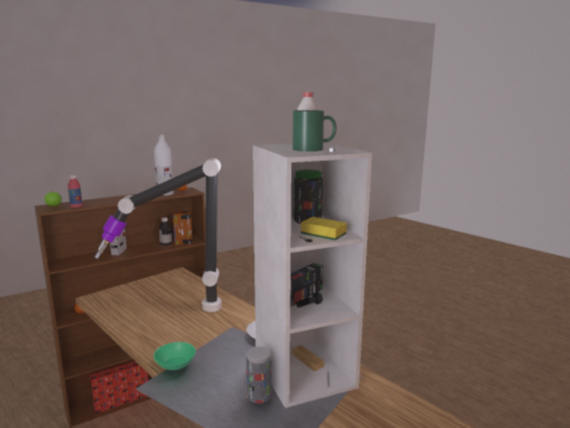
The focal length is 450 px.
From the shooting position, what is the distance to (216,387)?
1.35 meters

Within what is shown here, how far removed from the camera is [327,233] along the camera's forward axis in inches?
47.78

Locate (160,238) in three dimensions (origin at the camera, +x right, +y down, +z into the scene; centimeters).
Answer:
(-68.1, 13.4, 248.4)

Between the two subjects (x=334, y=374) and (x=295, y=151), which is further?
(x=334, y=374)

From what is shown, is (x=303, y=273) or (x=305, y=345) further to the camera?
(x=305, y=345)

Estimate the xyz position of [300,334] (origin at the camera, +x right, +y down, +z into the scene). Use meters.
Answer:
(0.053, 0.411, 1.543)

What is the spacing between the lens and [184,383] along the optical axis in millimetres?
1371

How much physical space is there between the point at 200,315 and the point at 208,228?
349mm

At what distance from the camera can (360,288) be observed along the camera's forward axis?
4.156ft

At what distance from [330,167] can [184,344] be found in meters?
0.76

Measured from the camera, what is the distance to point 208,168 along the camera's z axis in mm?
1656

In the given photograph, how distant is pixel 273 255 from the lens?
1235mm

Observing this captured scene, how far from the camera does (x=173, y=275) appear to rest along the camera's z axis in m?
2.16

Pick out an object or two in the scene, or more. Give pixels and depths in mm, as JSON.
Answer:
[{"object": "block", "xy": [307, 358], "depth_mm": 1443}, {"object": "mug", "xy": [310, 130], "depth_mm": 1171}, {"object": "jar", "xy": [307, 194], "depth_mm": 1312}, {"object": "bowl", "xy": [175, 355], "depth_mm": 1502}]

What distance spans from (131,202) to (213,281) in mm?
437

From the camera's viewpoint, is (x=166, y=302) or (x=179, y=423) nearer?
(x=166, y=302)

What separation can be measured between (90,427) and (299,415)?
162.6cm

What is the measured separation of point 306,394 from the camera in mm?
1308
